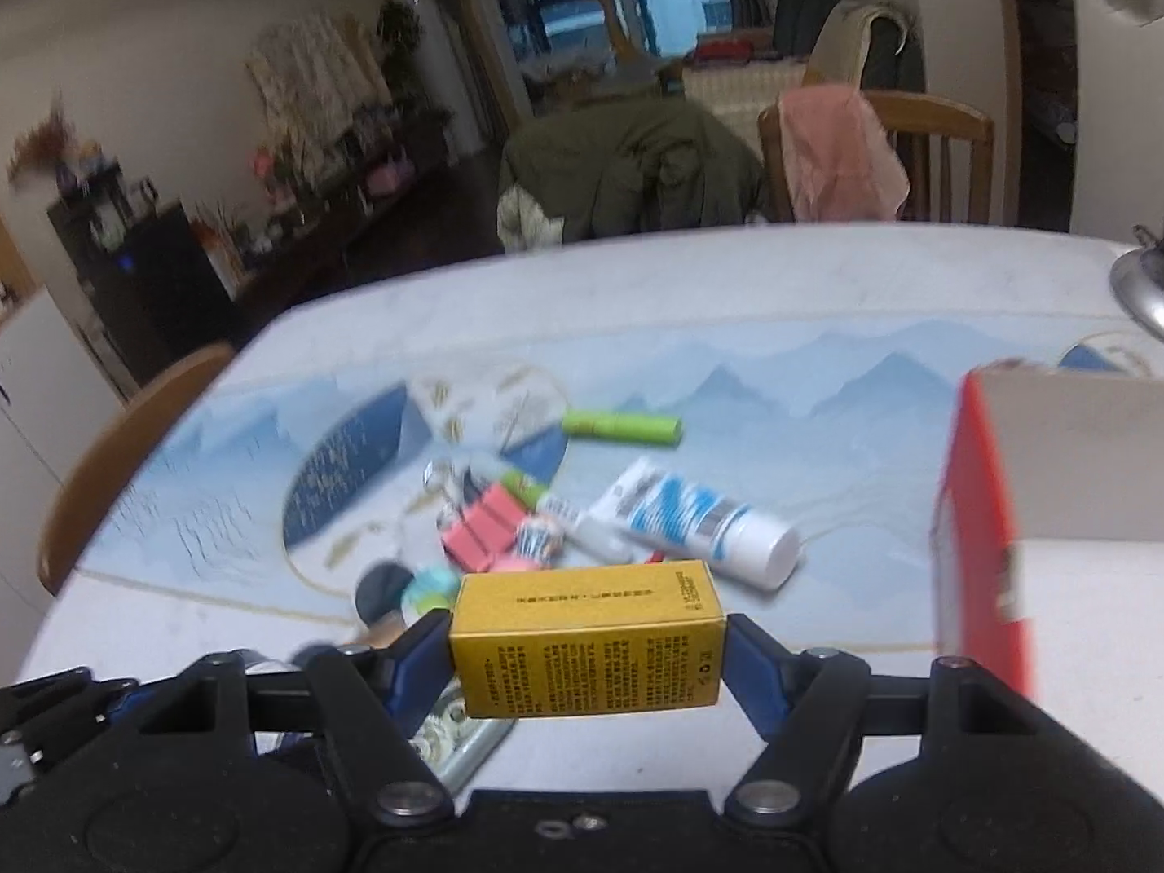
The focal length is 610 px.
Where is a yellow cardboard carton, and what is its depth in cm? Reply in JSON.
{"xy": [586, 641], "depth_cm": 12.5}
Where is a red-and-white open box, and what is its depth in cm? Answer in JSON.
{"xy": [1094, 496], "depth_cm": 23.6}
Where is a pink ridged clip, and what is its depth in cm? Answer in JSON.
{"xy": [482, 529], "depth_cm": 36.2}
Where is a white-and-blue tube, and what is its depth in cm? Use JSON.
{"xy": [690, 521], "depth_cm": 31.6}
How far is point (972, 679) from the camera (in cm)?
7.8
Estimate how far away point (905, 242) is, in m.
0.512
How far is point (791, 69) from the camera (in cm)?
201.8
